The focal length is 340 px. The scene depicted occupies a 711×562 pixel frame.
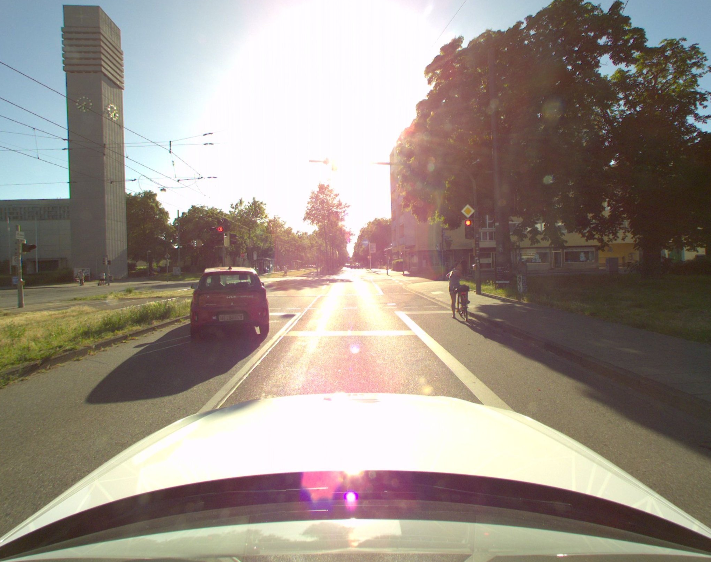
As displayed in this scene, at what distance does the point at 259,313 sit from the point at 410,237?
1581 inches

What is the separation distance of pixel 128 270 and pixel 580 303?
64.5 meters

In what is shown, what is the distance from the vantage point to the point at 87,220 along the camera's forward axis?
158ft

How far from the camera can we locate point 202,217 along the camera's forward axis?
71008 millimetres

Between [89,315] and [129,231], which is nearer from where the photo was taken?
[89,315]

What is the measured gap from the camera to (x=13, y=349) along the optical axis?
5752 millimetres

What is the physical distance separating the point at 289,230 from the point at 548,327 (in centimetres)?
7434

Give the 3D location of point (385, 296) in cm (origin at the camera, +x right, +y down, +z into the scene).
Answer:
(130, 68, 1557)

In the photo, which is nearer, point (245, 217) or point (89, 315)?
point (89, 315)

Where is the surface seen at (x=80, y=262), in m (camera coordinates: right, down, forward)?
(-40.20, -2.67, 48.25)

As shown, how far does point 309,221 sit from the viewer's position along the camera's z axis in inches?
2201

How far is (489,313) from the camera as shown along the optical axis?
9349 mm

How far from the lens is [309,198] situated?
52.3 metres

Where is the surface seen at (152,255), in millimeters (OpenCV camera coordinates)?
(-39455, -4852, 64288)

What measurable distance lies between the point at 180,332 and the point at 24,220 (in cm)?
7875

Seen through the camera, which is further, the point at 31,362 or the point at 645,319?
the point at 645,319

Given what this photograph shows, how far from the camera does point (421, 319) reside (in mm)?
9237

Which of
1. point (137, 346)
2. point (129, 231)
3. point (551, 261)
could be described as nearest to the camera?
point (137, 346)

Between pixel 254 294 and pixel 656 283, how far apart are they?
18.3 metres

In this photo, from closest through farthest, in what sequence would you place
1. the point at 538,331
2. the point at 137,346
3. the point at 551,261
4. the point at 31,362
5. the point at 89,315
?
the point at 31,362 < the point at 137,346 < the point at 538,331 < the point at 89,315 < the point at 551,261

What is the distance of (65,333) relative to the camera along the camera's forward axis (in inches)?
287

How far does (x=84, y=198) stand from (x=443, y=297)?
5614 cm

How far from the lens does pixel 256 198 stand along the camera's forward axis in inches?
2086
